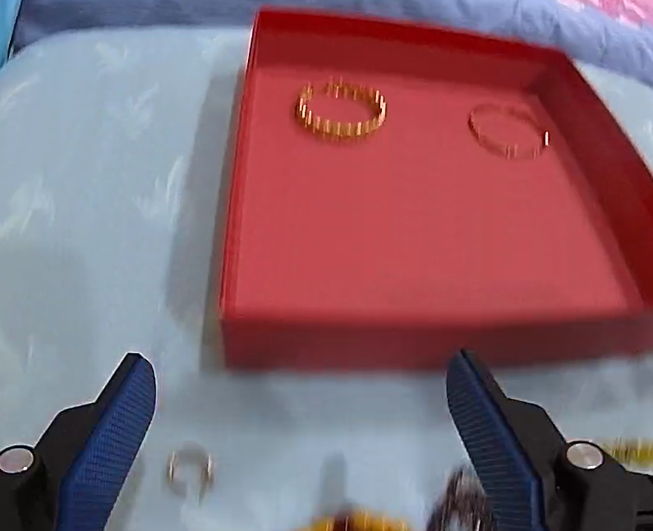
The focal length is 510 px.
**Question:** does point (x=256, y=30) sit closer to the lens than point (x=301, y=377) does
**Answer:** no

**Question:** How far back from the lens is point (x=260, y=476)?
**Answer:** approx. 7.2 in

**Question:** At what distance from the camera does point (x=337, y=200) appear?
**Answer:** approx. 10.7 in

**Question:** From the camera's point of view, is point (x=75, y=248) more than 20 in away?
**Answer:** no

**Question:** What distance separates point (x=234, y=48) from the camera?
**Answer:** approx. 14.2 in

**Question:** Where along the depth axis is point (x=595, y=325), counting from the camera?
**Answer:** approx. 7.6 in

